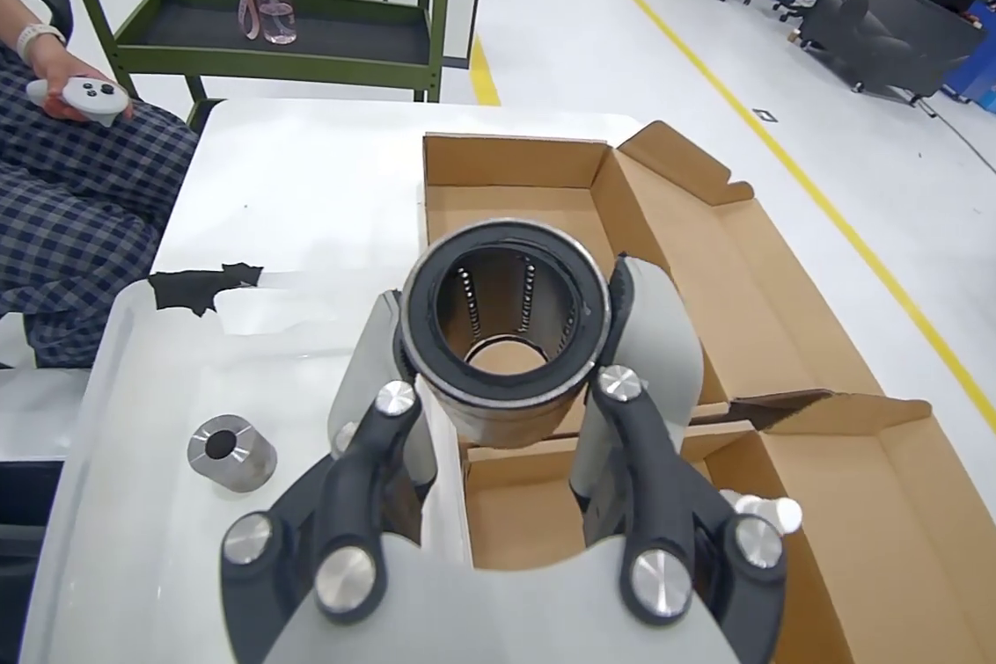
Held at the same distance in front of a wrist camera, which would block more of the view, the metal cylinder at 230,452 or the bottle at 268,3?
the bottle
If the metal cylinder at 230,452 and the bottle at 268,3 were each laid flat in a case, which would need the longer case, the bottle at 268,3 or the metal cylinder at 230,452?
the bottle
